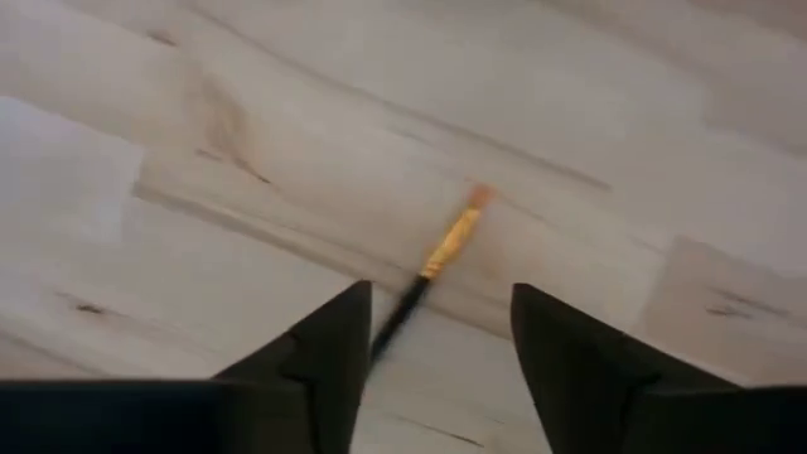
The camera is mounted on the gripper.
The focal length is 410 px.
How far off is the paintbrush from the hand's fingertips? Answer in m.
0.061 meters
